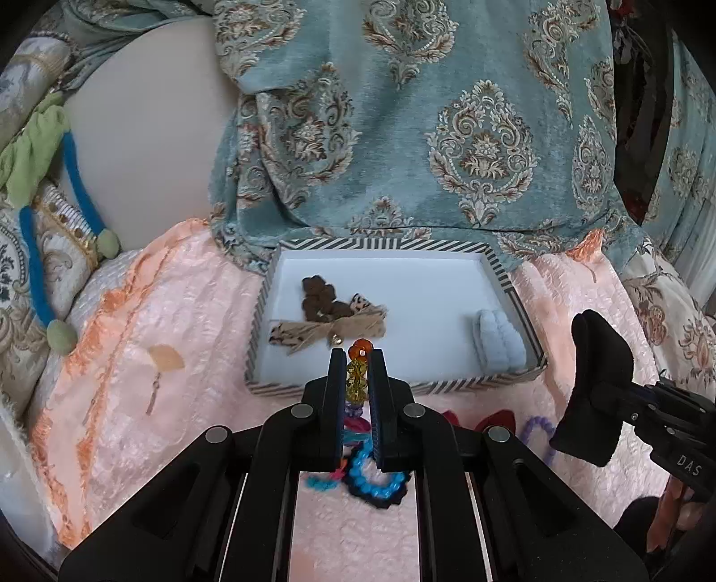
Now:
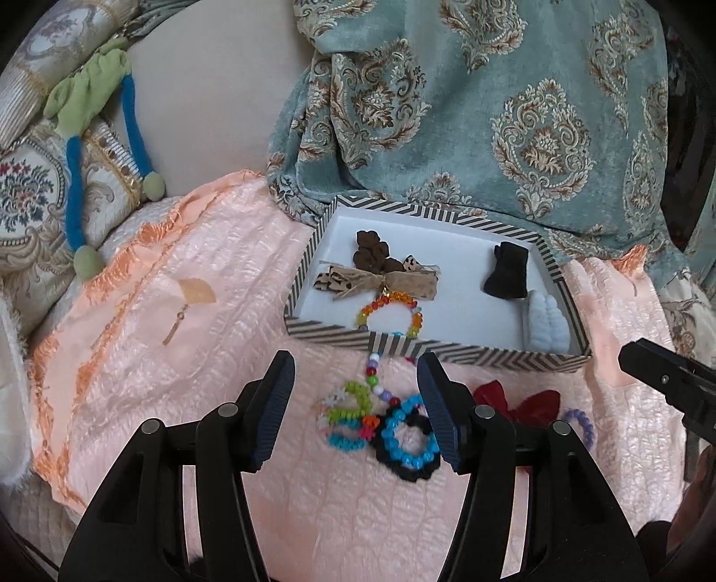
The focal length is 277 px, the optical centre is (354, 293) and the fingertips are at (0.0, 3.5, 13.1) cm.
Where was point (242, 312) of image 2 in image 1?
[210, 378]
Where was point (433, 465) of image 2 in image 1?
[401, 492]
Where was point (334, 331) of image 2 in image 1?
[292, 389]
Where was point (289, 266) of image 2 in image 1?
[244, 324]
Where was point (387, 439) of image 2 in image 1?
[355, 477]
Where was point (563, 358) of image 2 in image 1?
[520, 374]
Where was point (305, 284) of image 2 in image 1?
[261, 341]
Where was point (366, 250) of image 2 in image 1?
[313, 297]
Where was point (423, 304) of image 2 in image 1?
[374, 343]
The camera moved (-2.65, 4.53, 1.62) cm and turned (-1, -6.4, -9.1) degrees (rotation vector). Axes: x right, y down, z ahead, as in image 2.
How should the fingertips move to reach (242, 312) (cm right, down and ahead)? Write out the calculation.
Same point in image 1: (210, 378)
Lens distortion: too large to triangulate
Estimated depth ≈ 26.2 cm
Right of the camera ≈ -11.2 cm
Down from the camera ≈ 1.9 cm
Offset = (right, down, depth) - fingertips = (-11.2, 1.9, 26.2) - (0.0, 3.5, 13.1) = (-11.2, -1.6, 13.1) cm
Between the fingers? no
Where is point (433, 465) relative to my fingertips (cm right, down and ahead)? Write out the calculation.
Same point in image 1: (401, 492)
Lens distortion: too large to triangulate
Estimated depth ≈ 17.9 cm
Right of the camera ≈ 6.2 cm
Down from the camera ≈ 13.4 cm
Offset = (right, down, depth) - fingertips = (6.2, 13.4, 17.9) - (0.0, 3.5, 13.1) = (6.2, 9.9, 4.8) cm
Between the fingers? no
